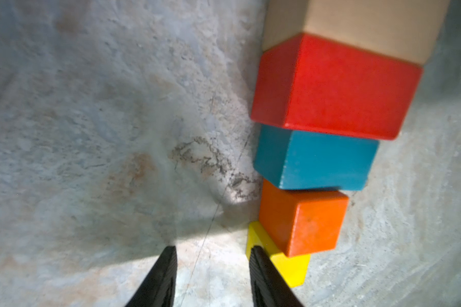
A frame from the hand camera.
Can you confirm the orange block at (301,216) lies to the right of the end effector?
yes
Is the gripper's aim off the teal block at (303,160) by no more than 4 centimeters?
no
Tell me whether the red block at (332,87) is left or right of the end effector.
Right, that's it.
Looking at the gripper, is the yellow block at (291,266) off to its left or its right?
Right, judging by the image.
